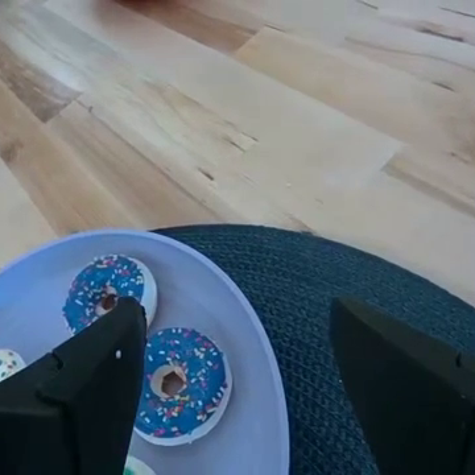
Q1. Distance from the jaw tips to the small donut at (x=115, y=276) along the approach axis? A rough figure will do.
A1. I'd say 10cm.

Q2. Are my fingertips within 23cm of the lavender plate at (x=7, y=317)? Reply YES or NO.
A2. YES

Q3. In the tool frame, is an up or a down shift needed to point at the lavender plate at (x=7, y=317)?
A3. It's down.

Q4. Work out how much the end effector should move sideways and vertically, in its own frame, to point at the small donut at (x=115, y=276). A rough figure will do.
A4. It's 5cm left and 4cm down.

